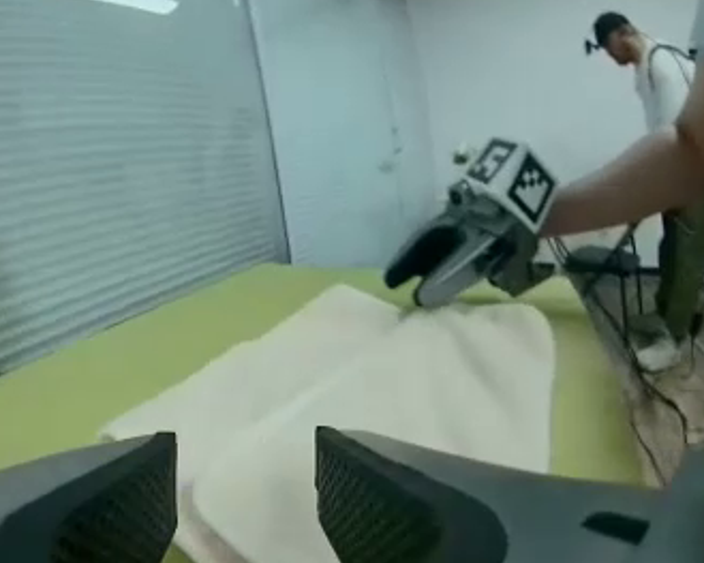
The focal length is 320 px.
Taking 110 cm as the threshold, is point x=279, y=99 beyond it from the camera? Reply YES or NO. NO
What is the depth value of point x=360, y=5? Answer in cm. 133.9 cm
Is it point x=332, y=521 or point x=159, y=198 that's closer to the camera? point x=332, y=521
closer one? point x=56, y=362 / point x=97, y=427 point x=97, y=427
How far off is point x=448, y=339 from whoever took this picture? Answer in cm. 28.4 cm
